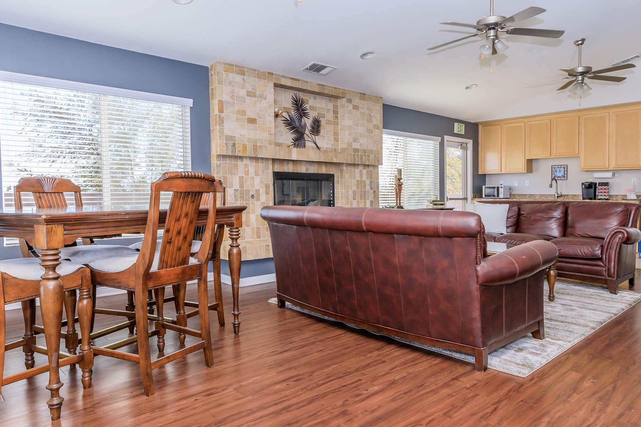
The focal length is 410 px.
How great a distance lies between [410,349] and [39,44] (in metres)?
4.02

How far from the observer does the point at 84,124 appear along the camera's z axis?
385 cm

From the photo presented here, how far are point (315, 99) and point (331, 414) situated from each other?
14.9 ft

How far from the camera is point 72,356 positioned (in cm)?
196

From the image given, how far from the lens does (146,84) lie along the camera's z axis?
423 cm

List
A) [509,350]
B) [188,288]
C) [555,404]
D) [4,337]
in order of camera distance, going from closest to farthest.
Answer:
1. [4,337]
2. [555,404]
3. [509,350]
4. [188,288]

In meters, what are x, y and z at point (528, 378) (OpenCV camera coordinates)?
(1.10, 0.88, 2.29)

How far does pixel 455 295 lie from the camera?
232 centimetres

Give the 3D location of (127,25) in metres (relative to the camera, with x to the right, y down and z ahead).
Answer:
(-1.74, -1.68, 3.58)

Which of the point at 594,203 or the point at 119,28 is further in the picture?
the point at 594,203

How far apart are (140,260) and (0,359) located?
0.71 metres

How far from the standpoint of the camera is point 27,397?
1973mm

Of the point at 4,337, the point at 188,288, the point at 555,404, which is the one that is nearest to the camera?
the point at 4,337

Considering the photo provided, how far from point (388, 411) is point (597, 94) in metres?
7.23

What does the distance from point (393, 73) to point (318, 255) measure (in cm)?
344

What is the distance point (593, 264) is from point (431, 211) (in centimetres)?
291

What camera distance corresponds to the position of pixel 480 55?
5114mm

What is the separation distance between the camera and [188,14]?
11.6 feet

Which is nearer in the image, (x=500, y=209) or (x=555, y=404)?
(x=555, y=404)

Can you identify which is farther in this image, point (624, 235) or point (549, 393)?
point (624, 235)

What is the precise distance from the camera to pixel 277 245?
3.43m

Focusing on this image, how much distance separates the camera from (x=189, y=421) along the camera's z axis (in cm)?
178

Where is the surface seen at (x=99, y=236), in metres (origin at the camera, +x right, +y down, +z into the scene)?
(-1.21, 0.13, 2.17)
